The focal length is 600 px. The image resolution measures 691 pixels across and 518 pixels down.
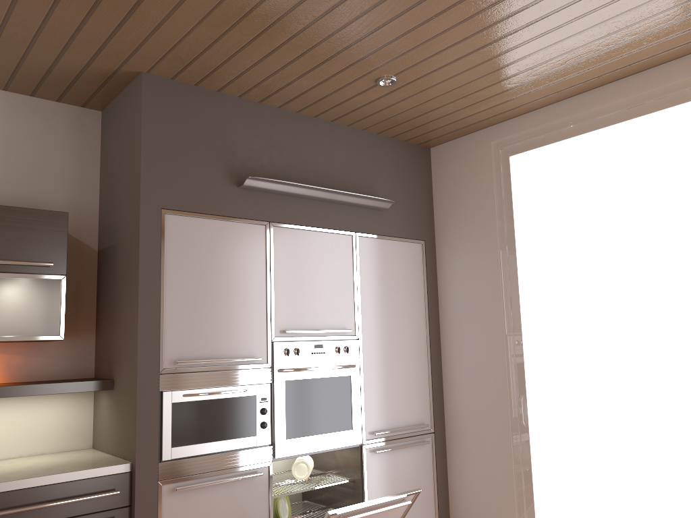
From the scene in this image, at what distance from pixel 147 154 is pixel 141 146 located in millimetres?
45

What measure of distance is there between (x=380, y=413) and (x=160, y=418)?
4.40ft

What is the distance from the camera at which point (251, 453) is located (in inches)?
116

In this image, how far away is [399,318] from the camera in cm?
372

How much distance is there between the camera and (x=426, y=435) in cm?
373

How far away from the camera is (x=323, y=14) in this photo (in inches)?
94.3

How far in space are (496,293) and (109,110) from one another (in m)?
2.42

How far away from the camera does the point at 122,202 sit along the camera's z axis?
2935mm

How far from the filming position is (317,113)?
135 inches

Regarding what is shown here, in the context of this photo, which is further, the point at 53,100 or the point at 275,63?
the point at 53,100

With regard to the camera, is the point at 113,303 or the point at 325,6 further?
the point at 113,303

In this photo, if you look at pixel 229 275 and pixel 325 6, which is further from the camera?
pixel 229 275

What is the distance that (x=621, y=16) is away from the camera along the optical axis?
248 centimetres

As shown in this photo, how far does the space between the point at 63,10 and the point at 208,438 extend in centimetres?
193

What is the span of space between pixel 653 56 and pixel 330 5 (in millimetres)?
1606

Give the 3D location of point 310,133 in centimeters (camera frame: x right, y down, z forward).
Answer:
(-20, -72, 344)

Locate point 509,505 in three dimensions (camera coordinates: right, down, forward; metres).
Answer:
(0.94, 1.42, 3.44)

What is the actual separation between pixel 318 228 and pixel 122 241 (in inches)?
41.6

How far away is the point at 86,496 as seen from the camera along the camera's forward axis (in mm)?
2458

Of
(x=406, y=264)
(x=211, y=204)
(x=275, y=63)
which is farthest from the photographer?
(x=406, y=264)

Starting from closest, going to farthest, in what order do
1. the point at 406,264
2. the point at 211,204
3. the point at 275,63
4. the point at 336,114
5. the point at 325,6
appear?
1. the point at 325,6
2. the point at 275,63
3. the point at 211,204
4. the point at 336,114
5. the point at 406,264

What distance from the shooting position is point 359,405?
3.41m

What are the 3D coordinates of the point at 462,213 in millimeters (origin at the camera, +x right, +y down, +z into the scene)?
(752, -293, 3844)
